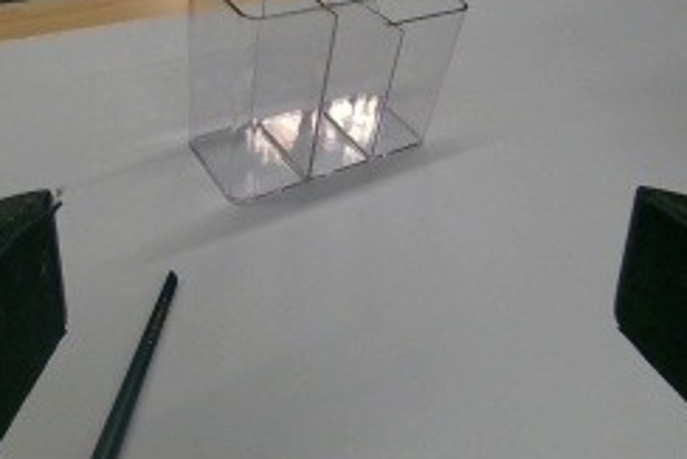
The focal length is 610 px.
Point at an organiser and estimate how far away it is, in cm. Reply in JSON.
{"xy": [322, 23], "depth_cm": 25.4}
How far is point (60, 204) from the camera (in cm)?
28.9
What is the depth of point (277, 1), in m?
0.306
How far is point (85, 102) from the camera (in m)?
0.357
